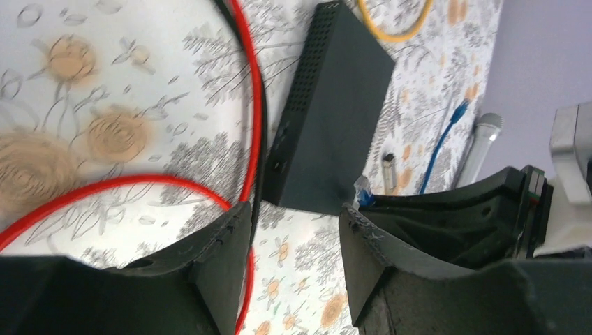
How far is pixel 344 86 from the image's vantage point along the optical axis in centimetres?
23.9

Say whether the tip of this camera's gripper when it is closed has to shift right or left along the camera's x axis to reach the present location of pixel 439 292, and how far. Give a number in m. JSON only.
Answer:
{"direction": "right", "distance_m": 0.024}

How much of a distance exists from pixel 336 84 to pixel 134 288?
211 millimetres

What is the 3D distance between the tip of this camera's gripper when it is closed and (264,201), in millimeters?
77

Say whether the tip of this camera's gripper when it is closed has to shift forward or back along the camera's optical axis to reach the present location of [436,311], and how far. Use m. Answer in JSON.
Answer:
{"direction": "back", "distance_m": 0.098}

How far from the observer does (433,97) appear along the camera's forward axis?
1.428ft

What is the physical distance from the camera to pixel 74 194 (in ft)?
0.475

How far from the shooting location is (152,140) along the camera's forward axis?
168 mm

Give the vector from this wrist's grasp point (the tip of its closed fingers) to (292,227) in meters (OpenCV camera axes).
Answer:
(-0.002, 0.033, 0.124)

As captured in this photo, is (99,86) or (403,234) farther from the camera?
(403,234)

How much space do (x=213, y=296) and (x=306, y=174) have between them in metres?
0.154

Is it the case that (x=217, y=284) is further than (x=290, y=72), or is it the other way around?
(x=290, y=72)

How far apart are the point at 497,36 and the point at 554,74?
12.6 cm

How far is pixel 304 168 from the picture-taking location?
0.744 ft

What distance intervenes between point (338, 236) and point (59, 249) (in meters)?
0.248

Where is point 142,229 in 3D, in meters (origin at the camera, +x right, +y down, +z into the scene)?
(-0.091, 0.034, 0.175)

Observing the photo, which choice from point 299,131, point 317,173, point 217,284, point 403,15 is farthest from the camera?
point 403,15

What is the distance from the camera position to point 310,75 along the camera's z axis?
219 mm

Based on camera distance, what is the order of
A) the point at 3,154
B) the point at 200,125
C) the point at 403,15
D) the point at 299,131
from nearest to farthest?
the point at 3,154, the point at 200,125, the point at 299,131, the point at 403,15

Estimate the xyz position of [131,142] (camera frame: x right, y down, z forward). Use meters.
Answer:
(-0.089, -0.015, 0.160)

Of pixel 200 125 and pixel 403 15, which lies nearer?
pixel 200 125

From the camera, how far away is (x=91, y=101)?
14.4 cm

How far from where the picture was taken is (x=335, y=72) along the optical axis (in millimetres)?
227

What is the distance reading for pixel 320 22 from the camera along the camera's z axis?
0.735 ft

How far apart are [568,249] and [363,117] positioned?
6.51 inches

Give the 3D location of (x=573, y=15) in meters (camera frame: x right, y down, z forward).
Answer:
(0.486, -0.273, 0.526)
